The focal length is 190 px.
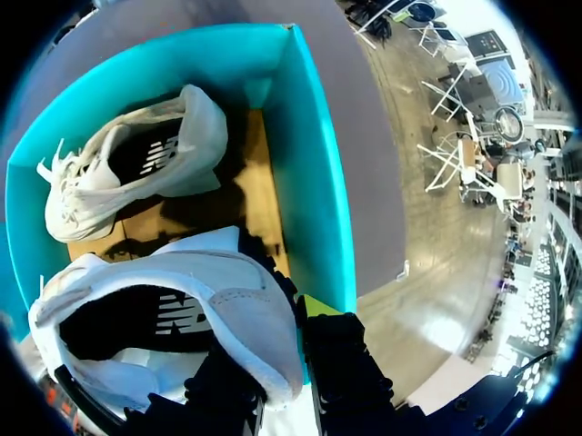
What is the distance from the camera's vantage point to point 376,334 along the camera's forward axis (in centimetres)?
145.7

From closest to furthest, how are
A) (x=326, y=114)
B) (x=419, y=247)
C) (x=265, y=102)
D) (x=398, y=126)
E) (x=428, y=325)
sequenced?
1. (x=326, y=114)
2. (x=265, y=102)
3. (x=398, y=126)
4. (x=419, y=247)
5. (x=428, y=325)

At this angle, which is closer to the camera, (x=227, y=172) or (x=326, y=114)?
(x=326, y=114)

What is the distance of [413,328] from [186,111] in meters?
2.569

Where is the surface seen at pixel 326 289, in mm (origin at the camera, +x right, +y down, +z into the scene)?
(30, 56, 153)

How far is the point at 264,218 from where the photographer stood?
0.235m

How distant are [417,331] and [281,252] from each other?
8.495 ft

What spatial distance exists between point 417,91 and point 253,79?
2.212m

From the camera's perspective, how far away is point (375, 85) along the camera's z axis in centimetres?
27.4

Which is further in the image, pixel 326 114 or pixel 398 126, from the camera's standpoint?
pixel 398 126

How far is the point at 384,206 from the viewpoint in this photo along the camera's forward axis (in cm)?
29.9

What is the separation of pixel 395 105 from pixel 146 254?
6.010 ft

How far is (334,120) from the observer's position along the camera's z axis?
255mm

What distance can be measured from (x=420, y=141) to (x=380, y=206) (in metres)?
1.667

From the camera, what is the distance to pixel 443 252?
1658 mm

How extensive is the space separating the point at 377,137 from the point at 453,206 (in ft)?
7.331

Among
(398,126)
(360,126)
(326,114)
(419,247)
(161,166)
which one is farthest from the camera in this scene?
(419,247)

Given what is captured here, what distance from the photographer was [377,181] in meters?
0.290

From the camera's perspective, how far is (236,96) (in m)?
0.177

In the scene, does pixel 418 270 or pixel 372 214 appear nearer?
pixel 372 214

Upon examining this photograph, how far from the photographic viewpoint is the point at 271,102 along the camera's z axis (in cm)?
17.5

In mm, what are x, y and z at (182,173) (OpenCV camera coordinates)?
(-83, -38, 129)

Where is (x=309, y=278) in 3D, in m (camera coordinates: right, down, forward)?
(0.020, 0.056, 0.184)
